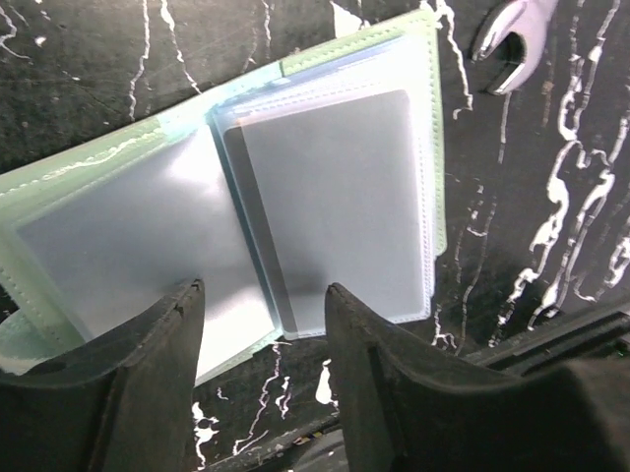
Identify whichever of the point at (199, 391) and the point at (317, 54) lies farther from the camera.
point at (199, 391)
What's the distance from my viewpoint to the point at (110, 135)? Use meters.
0.109
From the camera, how far is the point at (557, 263)? Use meters.
0.288
Camera distance of the point at (52, 113)? Use meters.
0.107
